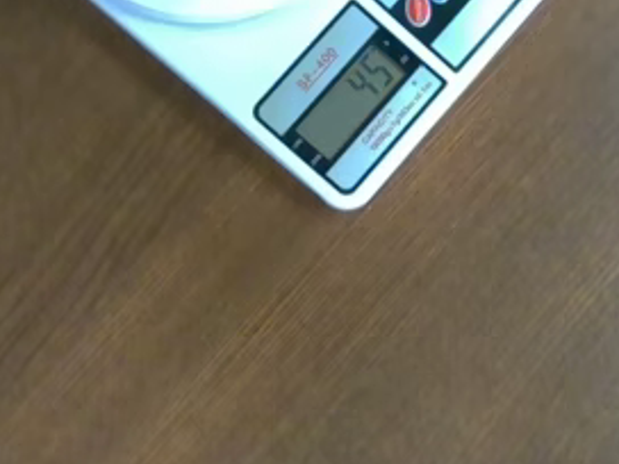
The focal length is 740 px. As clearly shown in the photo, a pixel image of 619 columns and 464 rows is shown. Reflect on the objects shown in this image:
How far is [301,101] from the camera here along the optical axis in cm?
31.8

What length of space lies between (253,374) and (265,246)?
2.20 inches

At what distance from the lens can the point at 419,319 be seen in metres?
0.323

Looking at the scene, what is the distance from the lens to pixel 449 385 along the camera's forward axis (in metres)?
0.318

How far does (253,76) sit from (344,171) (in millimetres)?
56

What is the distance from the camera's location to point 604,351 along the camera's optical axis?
0.317 meters

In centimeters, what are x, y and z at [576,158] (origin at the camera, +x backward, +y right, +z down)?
(-33.0, 12.2, -3.4)

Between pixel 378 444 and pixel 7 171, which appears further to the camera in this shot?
pixel 7 171

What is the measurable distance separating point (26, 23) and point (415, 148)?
0.622 feet

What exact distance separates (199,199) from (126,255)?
0.041 meters

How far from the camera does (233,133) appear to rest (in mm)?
338

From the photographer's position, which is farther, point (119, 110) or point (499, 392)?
point (119, 110)

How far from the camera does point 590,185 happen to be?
32.8cm

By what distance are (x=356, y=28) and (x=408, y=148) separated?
5.7 cm

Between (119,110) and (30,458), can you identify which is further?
(119,110)

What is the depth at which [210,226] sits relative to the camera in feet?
1.091

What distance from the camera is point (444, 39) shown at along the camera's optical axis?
0.323 metres

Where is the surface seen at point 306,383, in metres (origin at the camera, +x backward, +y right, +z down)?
(-0.321, -0.001, 0.066)

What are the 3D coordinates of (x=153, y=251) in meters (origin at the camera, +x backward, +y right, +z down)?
(-0.332, -0.069, 0.009)

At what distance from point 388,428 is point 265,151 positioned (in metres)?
0.134

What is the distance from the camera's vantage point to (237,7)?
12.24 inches
